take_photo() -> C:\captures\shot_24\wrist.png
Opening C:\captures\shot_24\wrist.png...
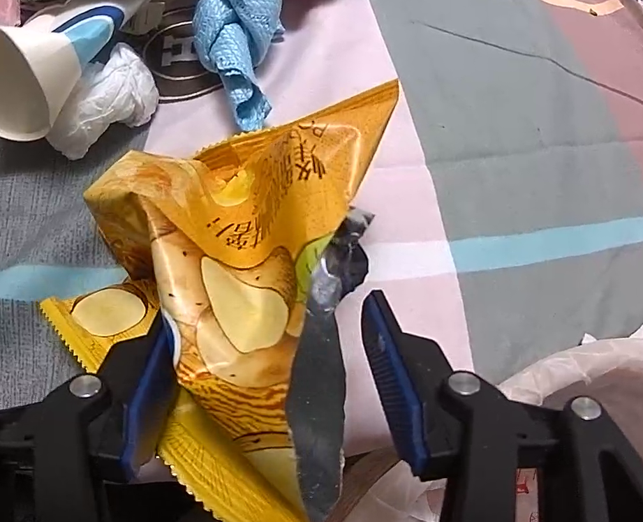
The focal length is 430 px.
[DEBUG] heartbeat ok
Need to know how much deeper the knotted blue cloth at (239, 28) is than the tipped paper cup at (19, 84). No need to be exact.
by 5 cm

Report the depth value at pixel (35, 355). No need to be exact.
Maybe 14 cm.

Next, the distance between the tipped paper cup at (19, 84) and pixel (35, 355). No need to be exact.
The distance is about 11 cm.

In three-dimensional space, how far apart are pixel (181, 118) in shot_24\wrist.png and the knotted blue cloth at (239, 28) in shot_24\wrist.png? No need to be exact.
About 5 cm apart.

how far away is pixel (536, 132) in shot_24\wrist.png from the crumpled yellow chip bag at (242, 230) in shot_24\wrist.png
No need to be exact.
Just about 18 cm.

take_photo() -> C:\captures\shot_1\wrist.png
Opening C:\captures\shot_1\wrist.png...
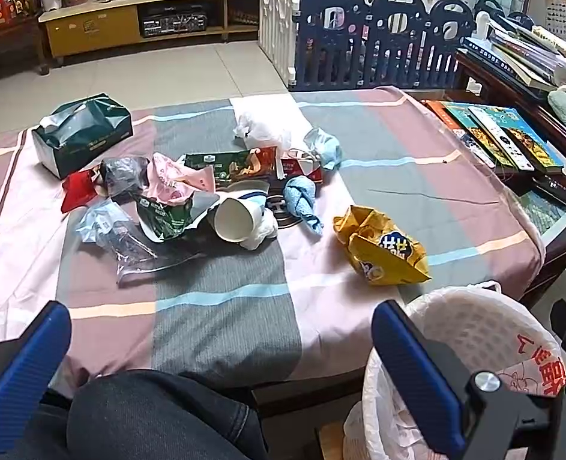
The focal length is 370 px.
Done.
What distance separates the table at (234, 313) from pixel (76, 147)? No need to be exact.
approx 36 cm

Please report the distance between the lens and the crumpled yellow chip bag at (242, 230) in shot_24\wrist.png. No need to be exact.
11 cm.

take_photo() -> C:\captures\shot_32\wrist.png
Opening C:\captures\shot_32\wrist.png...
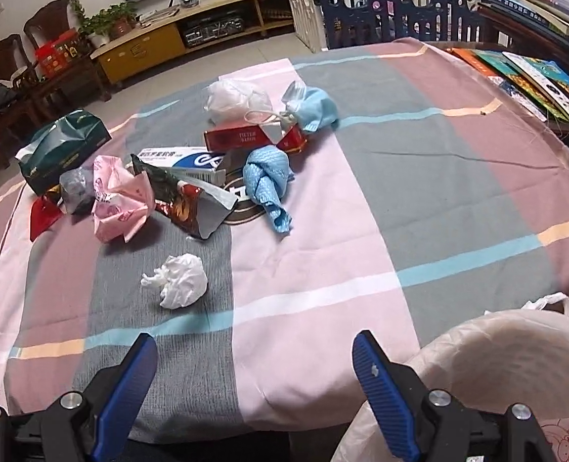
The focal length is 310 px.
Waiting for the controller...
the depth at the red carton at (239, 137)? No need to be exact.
Around 31 cm.

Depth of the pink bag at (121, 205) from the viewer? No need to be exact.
I'd say 28 cm.

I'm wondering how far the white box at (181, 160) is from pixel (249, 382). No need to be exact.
~25 cm

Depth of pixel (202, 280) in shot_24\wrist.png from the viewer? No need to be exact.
That's 11 cm.

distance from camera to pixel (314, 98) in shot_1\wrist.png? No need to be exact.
Somewhere near 75 cm.

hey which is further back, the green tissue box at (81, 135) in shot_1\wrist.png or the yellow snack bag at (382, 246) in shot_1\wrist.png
The green tissue box is the farther one.

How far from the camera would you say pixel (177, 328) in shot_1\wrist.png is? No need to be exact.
Roughly 36 cm from the viewpoint.

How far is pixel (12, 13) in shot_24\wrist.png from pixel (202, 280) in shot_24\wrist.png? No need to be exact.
Roughly 17 cm.

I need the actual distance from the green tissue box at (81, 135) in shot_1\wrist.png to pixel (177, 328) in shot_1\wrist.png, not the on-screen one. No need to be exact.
Roughly 35 cm in a straight line.

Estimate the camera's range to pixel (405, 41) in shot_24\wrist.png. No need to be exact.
About 22 cm from the camera.

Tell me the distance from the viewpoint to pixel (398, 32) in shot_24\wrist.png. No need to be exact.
Close to 22 cm.

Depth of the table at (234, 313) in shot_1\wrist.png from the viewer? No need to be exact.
Depth: 38 cm.

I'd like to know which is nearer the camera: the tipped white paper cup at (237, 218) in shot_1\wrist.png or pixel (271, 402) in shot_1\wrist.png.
The tipped white paper cup at (237, 218) in shot_1\wrist.png.

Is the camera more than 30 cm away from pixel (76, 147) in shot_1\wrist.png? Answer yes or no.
yes

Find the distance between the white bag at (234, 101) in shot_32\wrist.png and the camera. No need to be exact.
The white bag at (234, 101) in shot_32\wrist.png sits about 34 cm away.

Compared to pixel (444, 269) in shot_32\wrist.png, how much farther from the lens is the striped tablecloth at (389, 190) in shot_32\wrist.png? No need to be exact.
by 6 cm

